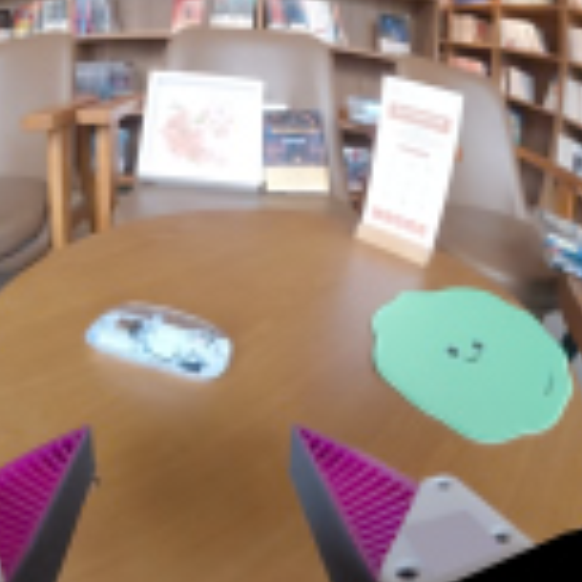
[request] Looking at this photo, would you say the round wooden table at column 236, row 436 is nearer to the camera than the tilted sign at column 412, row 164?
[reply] yes
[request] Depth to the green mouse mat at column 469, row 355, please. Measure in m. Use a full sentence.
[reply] In camera coordinates, the green mouse mat at column 469, row 355 has a depth of 0.375 meters.
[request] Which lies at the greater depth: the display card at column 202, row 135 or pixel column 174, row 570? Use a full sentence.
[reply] Of the display card at column 202, row 135 and pixel column 174, row 570, the one farther from the camera is the display card at column 202, row 135.
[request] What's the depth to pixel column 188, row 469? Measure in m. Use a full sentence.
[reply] From the viewpoint of this photo, pixel column 188, row 469 is 0.234 meters away.
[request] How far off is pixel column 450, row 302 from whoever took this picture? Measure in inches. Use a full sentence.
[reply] The z-distance from the camera to pixel column 450, row 302 is 17.7 inches.
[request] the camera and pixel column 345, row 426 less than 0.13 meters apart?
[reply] no
